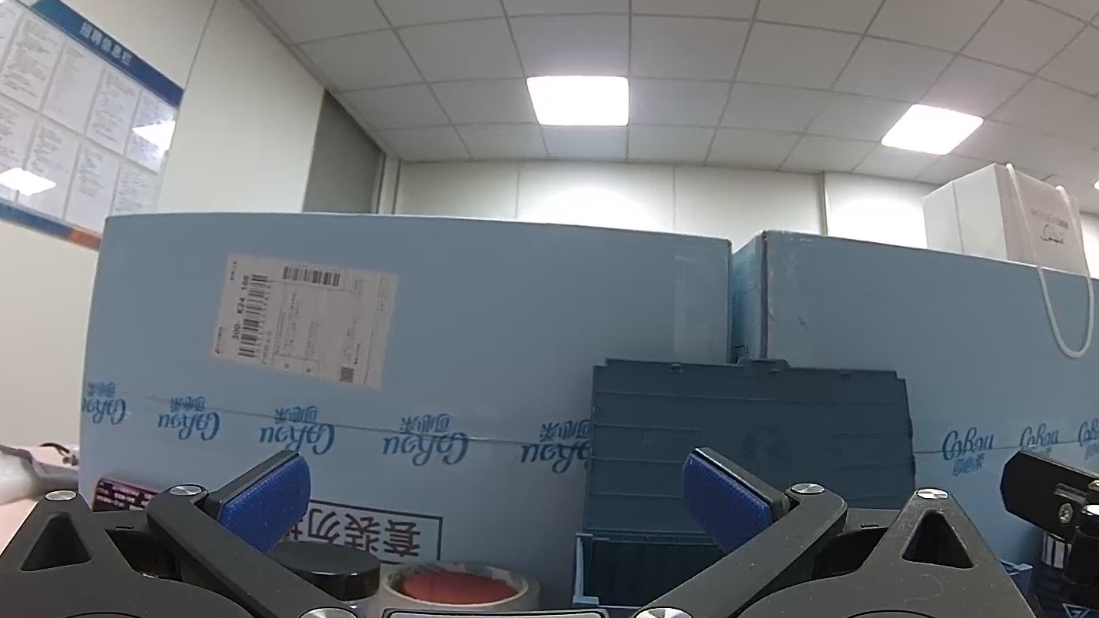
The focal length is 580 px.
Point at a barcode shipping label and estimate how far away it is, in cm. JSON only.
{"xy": [314, 320], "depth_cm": 36.6}
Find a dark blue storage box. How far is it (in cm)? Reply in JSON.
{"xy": [793, 424], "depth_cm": 29.7}
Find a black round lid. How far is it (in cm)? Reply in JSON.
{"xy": [349, 573], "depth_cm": 23.3}
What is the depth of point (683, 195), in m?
4.05
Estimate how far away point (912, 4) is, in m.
1.82
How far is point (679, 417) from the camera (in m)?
0.31
